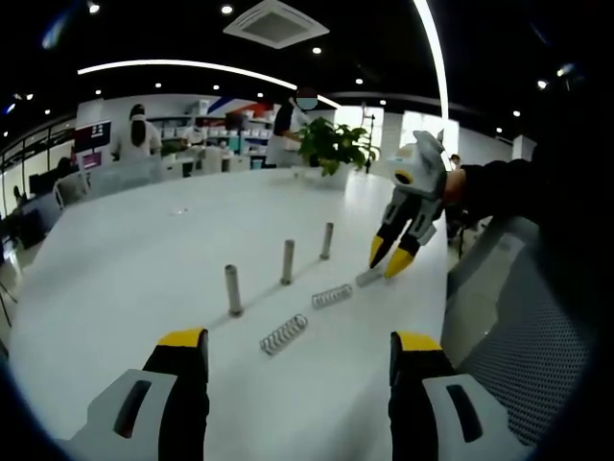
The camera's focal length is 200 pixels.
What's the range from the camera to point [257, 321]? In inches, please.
7.6 in
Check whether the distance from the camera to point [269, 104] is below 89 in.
no
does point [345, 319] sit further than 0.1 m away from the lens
yes
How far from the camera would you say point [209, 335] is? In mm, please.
163 mm
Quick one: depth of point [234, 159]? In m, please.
2.972 m
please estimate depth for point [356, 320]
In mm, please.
205 mm
